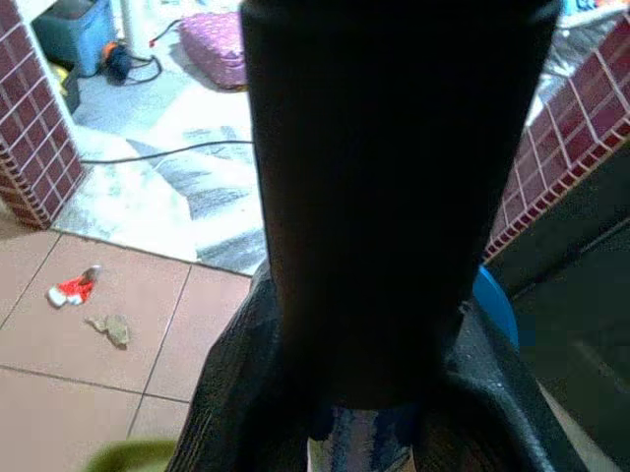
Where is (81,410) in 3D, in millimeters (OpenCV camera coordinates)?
(-410, 315, 702)

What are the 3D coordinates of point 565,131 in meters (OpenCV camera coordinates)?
(0.379, -0.152, 0.603)

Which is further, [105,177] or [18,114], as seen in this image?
[105,177]

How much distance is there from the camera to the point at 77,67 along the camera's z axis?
3.524 feet

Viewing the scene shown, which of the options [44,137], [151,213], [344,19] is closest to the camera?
[344,19]

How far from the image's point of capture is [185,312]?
83.2 cm

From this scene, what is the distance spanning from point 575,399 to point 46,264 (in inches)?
44.21

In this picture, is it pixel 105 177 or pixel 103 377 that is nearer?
pixel 103 377

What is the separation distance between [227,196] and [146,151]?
246mm

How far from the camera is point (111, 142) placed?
1.026 m

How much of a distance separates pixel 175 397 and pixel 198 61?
95.4 centimetres

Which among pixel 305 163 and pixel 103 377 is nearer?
pixel 305 163

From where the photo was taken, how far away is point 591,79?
1.880 feet

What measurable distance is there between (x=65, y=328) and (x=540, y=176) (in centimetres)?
89.2

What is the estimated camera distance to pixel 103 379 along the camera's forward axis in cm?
73.6

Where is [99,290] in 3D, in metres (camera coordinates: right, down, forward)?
(-0.439, 0.121, 0.815)

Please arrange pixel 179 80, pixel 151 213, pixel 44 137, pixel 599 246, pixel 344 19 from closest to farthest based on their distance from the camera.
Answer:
pixel 344 19 < pixel 599 246 < pixel 44 137 < pixel 151 213 < pixel 179 80

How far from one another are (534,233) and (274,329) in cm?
72.0

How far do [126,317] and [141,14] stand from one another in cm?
84.7

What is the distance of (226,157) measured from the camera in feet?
3.538

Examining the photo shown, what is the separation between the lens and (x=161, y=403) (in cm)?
73.5

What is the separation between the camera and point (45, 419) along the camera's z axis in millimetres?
685

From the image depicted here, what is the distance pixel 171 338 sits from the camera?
2.620ft
